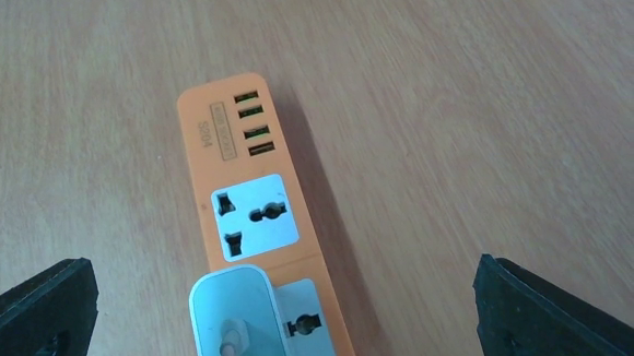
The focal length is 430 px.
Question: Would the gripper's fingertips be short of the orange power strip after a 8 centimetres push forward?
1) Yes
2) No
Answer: 1

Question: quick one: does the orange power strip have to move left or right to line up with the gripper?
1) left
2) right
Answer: 2

